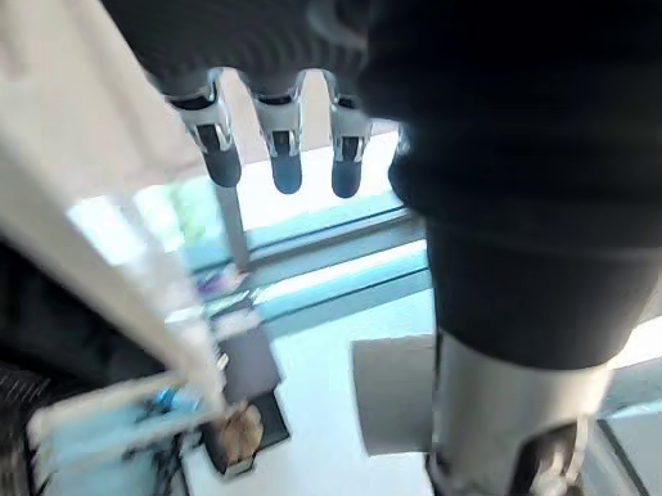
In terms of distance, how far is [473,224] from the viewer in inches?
2.21

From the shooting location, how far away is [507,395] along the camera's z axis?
0.265ft

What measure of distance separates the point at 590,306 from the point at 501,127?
1.34 inches

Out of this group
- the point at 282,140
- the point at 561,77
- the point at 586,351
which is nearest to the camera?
the point at 561,77

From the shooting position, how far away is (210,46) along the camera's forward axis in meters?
0.082

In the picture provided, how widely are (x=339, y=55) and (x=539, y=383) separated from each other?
0.078 metres

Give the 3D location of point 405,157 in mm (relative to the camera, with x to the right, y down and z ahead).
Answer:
(12, -15, 61)

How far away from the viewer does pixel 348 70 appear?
0.286ft

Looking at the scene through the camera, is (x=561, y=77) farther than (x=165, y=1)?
No

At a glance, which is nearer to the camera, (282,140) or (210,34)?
(210,34)

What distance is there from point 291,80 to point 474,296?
0.071 m

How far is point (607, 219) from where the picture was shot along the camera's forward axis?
1.92 inches

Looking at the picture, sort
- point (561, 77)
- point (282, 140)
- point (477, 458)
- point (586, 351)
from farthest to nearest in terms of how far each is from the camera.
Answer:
point (282, 140), point (477, 458), point (586, 351), point (561, 77)

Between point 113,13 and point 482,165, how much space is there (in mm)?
78

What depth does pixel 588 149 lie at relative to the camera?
0.048m

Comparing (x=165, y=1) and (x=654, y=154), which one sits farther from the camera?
(x=165, y=1)

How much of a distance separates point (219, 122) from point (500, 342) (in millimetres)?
134

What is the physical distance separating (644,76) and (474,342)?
0.052 metres

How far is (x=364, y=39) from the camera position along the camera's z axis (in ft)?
0.217

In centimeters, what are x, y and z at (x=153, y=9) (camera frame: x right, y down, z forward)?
(-3.3, -4.5, 7.2)

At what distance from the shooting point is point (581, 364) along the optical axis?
7.1 cm

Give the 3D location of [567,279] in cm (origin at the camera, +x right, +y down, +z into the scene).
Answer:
(3.7, 0.5, 5.9)

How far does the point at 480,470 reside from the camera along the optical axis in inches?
5.07
